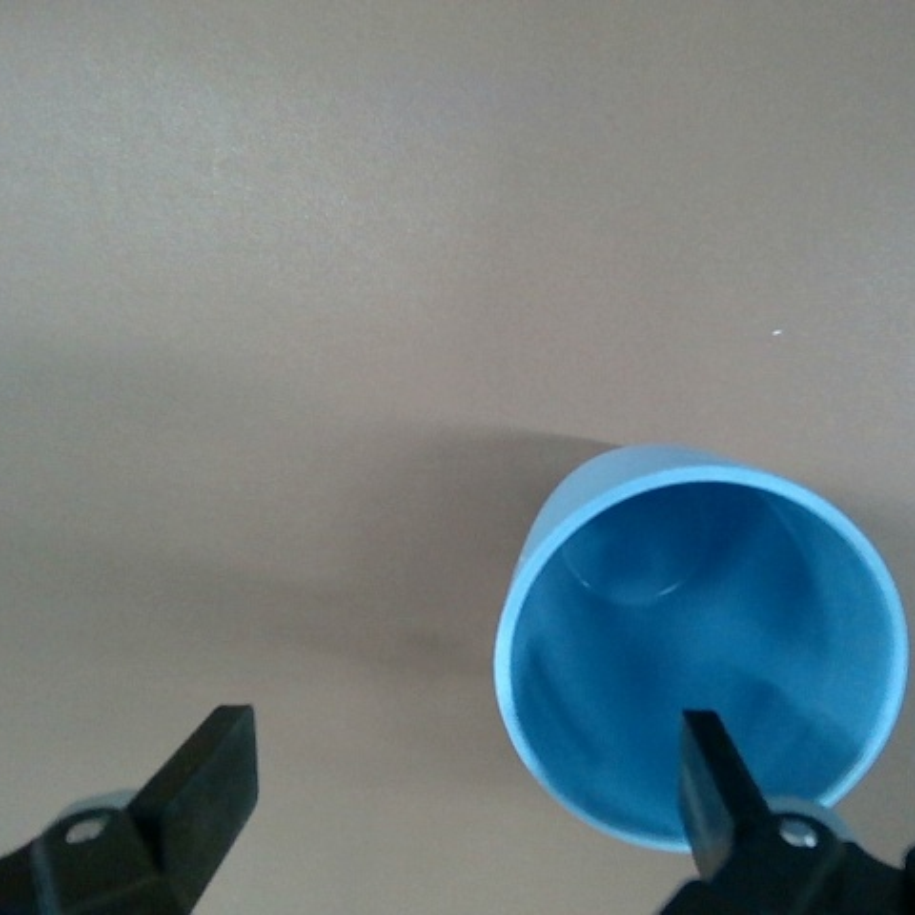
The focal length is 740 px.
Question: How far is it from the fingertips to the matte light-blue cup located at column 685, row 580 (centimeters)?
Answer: About 10.6 centimetres straight-line.

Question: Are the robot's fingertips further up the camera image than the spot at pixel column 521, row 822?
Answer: Yes.

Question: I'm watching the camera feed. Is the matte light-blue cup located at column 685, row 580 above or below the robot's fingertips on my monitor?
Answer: The matte light-blue cup located at column 685, row 580 appears above the robot's fingertips in the image.

